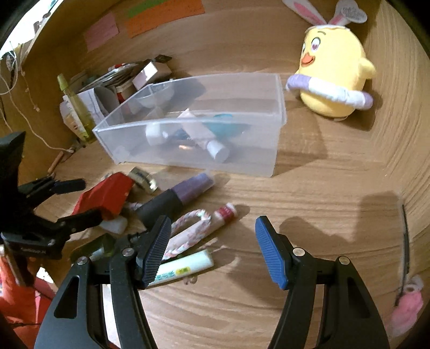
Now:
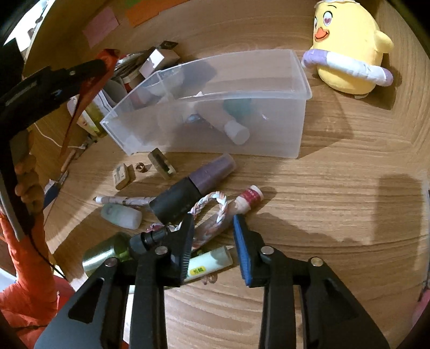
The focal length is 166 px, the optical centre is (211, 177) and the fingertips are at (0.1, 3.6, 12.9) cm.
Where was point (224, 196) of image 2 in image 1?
[203, 209]
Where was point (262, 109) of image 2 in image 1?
[243, 130]
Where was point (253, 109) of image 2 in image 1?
[234, 130]
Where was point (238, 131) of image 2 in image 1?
[219, 150]
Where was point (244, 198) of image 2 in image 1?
[220, 213]
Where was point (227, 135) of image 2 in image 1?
[209, 153]
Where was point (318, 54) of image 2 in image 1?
[301, 79]
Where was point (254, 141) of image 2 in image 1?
[233, 160]
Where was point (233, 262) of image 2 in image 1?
[214, 264]
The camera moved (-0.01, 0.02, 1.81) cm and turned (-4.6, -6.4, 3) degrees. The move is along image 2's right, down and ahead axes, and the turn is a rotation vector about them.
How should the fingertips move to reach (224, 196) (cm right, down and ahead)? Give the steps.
Match in image 1: (203, 209)
Lens distortion: small
Corrected for the turn = (203, 209) rotated by (4.6, 6.4, -3) degrees = (223, 195)
Shift in x = 223 - 224 = -1 px, too small to triangulate
Depth by eye ≈ 13.1 cm
Right of the camera = (x - centre x) · depth / focal length = (224 - 211) · 13.1 / 166 = 1.0 cm
Down from the camera = (y - centre y) · depth / focal length = (196 - 177) · 13.1 / 166 = 1.5 cm
Offset = (right, down, depth) - fingertips = (1.0, 1.5, 13.1) - (0.1, 3.6, 12.9) = (0.9, -2.1, 0.2) cm
Between the fingers? no
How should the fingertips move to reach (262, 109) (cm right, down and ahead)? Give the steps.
Match in image 1: (243, 130)
Lens distortion: small
Corrected for the turn = (243, 130) rotated by (4.6, 6.4, -3) degrees = (261, 111)
Shift in y = 111 - 109 = 2 px, too small to triangulate
Depth by eye ≈ 11.8 cm
Right of the camera ≈ 4.0 cm
Down from the camera ≈ -5.3 cm
Offset = (right, down, depth) - fingertips = (4.0, -5.3, 11.8) - (0.1, 3.6, 12.9) = (3.9, -8.9, -1.1) cm
Between the fingers? no
